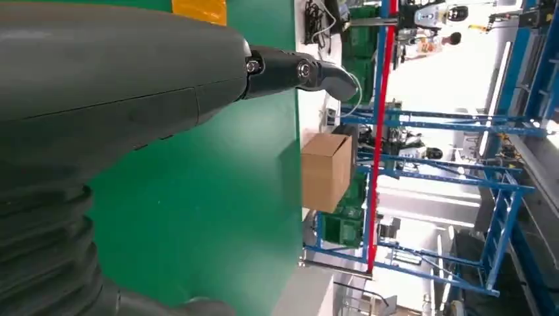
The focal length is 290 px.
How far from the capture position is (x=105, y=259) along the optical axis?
1.137 feet

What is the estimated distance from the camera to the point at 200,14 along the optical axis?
43.7cm

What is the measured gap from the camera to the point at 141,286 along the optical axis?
1.317 ft
